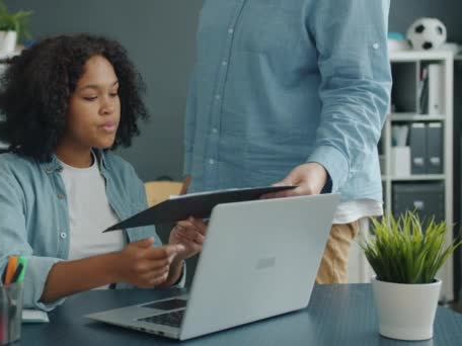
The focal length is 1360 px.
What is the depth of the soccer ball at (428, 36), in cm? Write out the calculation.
Edge pixels: (405, 34), (447, 34)
Real size ≈ 24.5 cm
Size in pixels = 447 - 405 = 42 px
Depth = focal length · real size / size in pixels = 1360 · 24.5 / 42 = 793.3 cm
